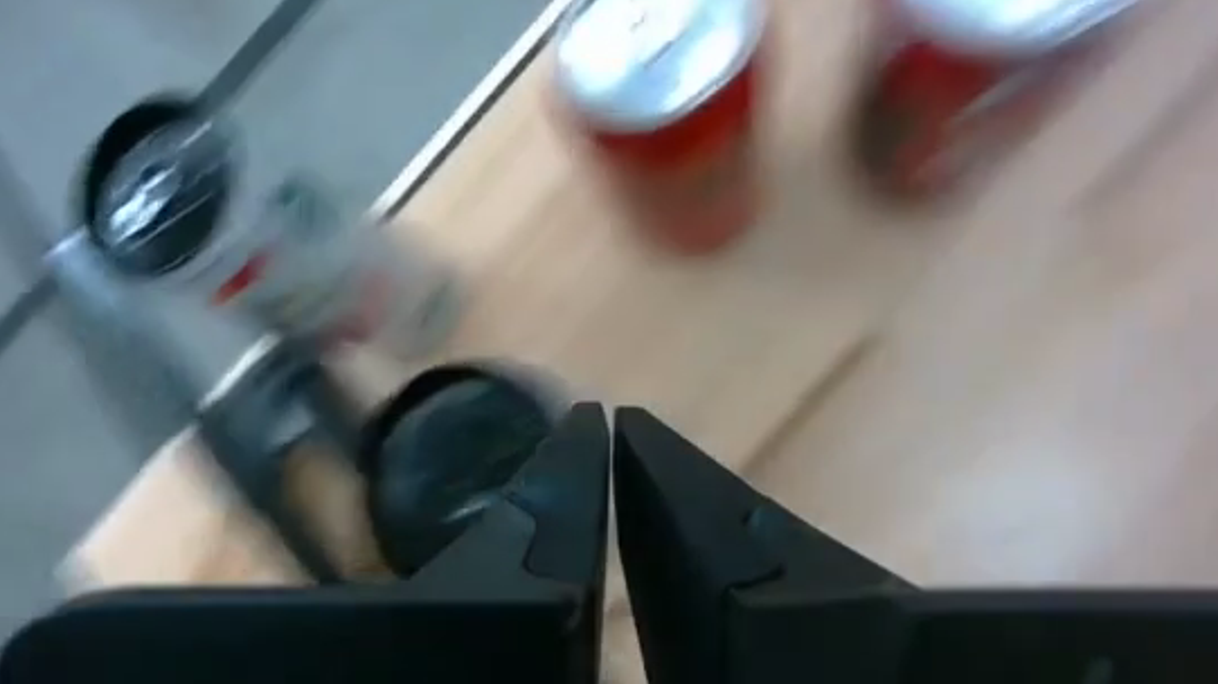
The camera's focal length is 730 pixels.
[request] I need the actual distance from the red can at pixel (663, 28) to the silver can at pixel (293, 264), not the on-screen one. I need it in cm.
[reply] 12.6
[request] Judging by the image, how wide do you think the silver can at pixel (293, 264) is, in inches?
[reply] 1.8
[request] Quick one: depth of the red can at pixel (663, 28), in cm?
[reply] 20.0
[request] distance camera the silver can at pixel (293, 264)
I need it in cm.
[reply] 21.8
